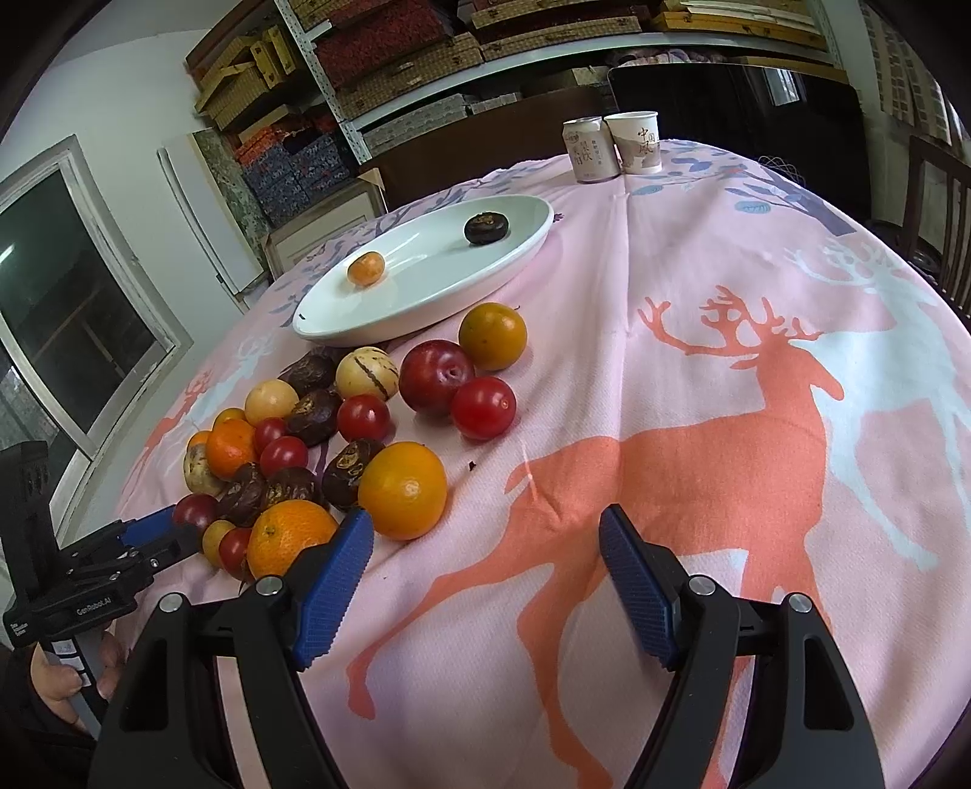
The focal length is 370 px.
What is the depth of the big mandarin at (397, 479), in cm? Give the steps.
Actual span ≈ 3.7 cm
Endpoints: (380, 451), (429, 530)
Span in pixels = sqrt((429 - 380)^2 + (530 - 451)^2) = 93 px
Depth = focal length * actual span / span in pixels = 370 * 3.7 / 93 = 14.7 cm
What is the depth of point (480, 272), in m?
0.224
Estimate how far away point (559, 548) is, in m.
0.121
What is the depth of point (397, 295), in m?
0.324
